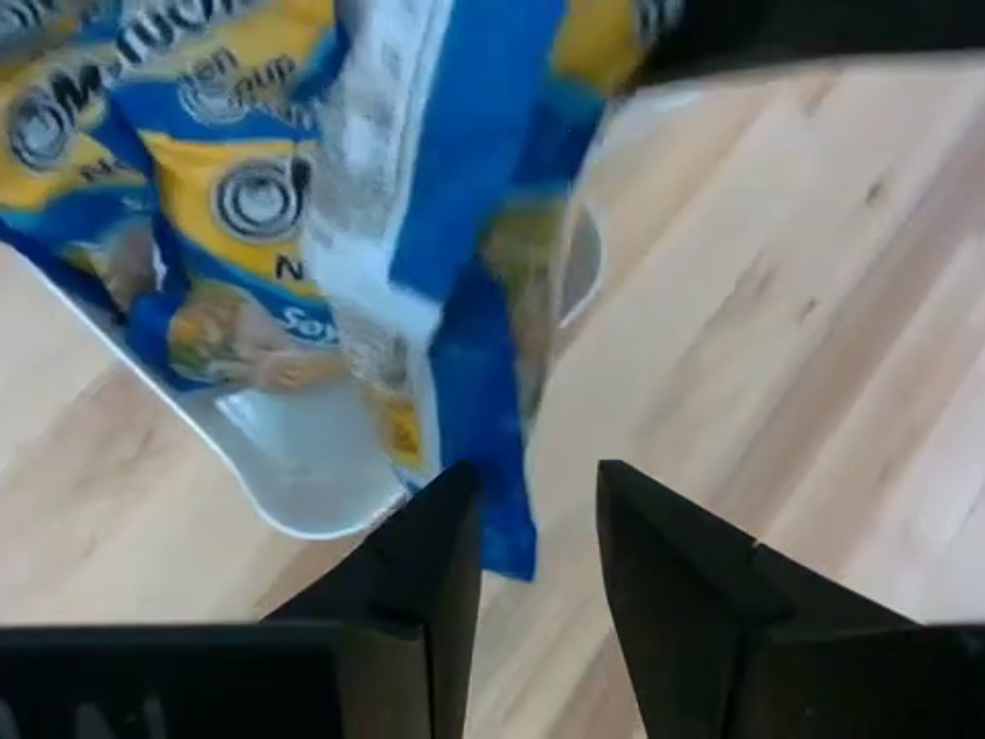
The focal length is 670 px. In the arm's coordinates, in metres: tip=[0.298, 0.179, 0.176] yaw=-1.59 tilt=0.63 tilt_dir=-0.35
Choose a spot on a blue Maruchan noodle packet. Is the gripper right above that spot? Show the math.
Blue Maruchan noodle packet: at (452, 165)
Spot straight below the gripper: (528, 494)
Gap right in the image ≈ -0.018 m
Gap up in the image ≈ 0.047 m
Image right, in the arm's axes = (cos(yaw), sin(yaw)) = (cos(-1.59), sin(-1.59)) = (-0.019, -1.000)
Image up, in the arm's axes = (-sin(yaw), cos(yaw)) = (1.000, -0.019)
Move = gap right × image right + gap up × image up = -0.018 × (-0.019, -1.000) + 0.047 × (1.000, -0.019) = (0.047, 0.017) m
Goal = tip + move = (0.298, 0.179) + (0.047, 0.017) = (0.345, 0.196) m
Length of the move = √(0.047² + 0.017²) = 0.050 m
Lined up (within 0.02 m)? 0.050 ≥ 0.02, so no
